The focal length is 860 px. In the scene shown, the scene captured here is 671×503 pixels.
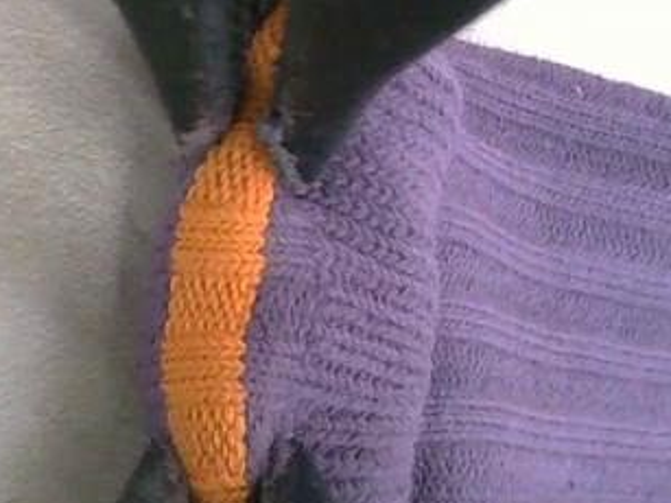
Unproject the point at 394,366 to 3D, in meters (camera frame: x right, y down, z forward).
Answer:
(0.006, 0.013, 0.102)

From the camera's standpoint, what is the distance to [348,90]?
0.071 metres

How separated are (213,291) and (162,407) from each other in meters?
0.013

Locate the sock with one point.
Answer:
(591, 337)

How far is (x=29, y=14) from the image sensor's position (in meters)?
0.101

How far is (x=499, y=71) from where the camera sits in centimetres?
13.1

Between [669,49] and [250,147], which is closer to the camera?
[250,147]

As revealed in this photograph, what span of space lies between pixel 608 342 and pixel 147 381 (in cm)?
8.6

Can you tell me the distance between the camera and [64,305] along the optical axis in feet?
0.323

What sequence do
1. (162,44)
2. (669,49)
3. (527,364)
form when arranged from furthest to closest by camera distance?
(669,49), (527,364), (162,44)

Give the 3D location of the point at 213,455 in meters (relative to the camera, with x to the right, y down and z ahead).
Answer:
(-0.012, 0.019, 0.083)

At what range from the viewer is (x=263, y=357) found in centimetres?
8.8

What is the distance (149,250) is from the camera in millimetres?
107

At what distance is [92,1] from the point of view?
107 mm

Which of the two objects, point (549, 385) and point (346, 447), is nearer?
point (346, 447)

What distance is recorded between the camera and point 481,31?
15.6 centimetres
